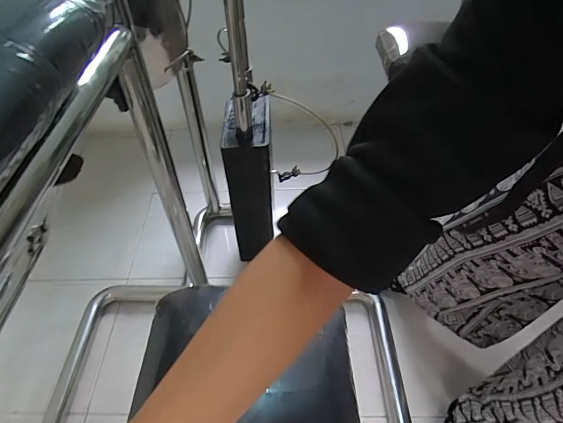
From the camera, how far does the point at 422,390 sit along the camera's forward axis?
37.89 inches

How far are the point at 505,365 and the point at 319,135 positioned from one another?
93.6 cm

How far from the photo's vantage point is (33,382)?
974 mm

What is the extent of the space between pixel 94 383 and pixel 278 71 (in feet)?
3.757

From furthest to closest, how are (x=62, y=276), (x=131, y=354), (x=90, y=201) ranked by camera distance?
(x=90, y=201)
(x=62, y=276)
(x=131, y=354)

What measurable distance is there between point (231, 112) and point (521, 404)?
78.8 centimetres

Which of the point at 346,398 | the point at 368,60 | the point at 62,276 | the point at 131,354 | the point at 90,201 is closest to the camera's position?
the point at 346,398

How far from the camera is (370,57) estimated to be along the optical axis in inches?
56.65

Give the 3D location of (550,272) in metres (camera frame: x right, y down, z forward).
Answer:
(0.384, 0.086, 0.561)

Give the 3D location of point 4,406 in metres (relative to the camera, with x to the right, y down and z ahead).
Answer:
(-0.721, 0.507, 0.922)

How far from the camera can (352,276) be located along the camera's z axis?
226 millimetres

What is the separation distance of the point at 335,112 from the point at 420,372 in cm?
102.3

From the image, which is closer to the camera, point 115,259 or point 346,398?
point 346,398

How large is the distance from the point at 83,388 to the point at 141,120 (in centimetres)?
72.2

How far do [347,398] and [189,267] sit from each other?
0.633 meters

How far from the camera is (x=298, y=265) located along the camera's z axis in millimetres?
226

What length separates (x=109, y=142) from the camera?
1.270 metres

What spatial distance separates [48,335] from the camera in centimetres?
103.5

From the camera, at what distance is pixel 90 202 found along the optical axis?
1298mm

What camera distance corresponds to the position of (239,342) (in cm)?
22.0

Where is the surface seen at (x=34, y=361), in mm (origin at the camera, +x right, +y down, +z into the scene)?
(-692, 419, 994)

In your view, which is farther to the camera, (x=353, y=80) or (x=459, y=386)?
(x=353, y=80)
